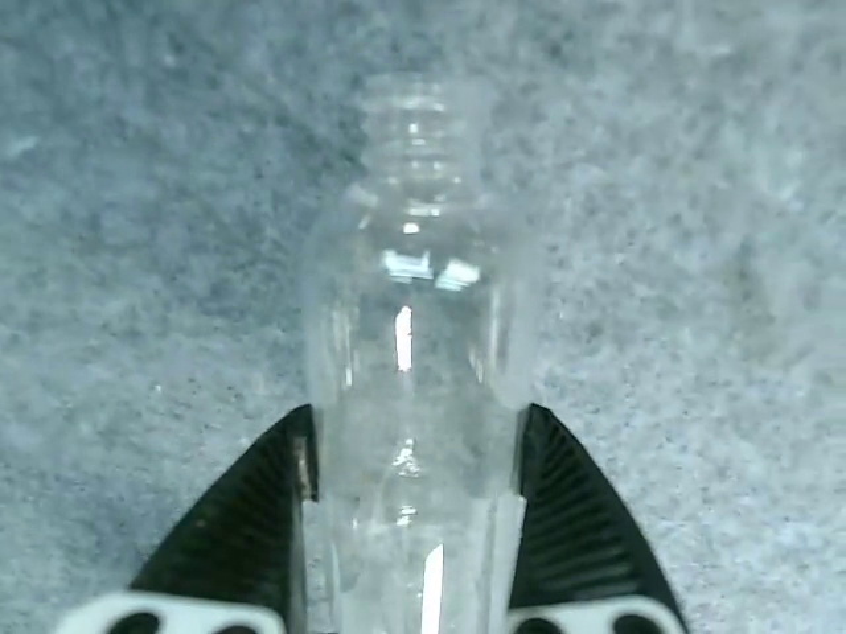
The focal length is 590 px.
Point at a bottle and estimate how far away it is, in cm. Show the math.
Pixel: (421, 293)
Edge pixels: (307, 353), (532, 353)
Size in pixels = 532 - 307 = 225 px
True size ~ 4.8 cm
Depth = focal length * true size / size in pixels = 590 * 4.8 / 225 = 12.6 cm
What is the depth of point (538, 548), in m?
0.090
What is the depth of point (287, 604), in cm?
8.2
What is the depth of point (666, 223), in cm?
11.4
